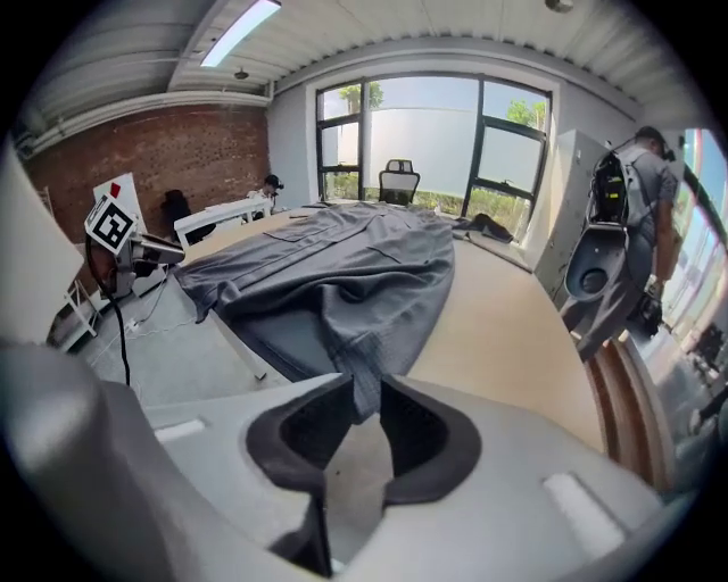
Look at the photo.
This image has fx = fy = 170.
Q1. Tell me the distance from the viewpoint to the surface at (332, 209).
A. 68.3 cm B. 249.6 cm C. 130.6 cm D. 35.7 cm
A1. A.

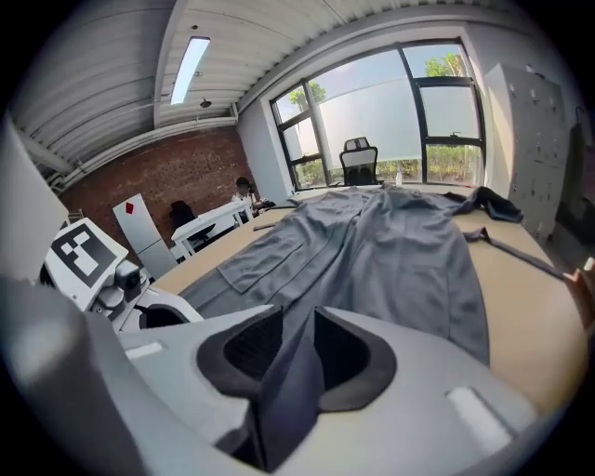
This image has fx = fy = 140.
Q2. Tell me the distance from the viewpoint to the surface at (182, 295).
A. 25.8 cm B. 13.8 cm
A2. A.

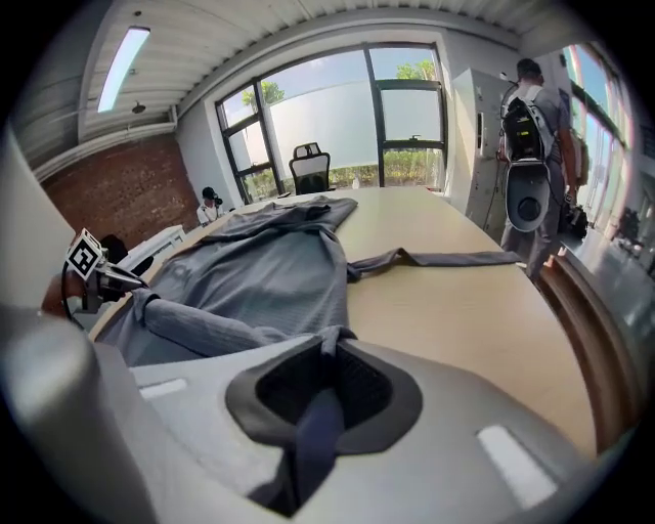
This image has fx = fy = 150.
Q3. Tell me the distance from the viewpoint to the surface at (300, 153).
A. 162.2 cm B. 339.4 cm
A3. A.

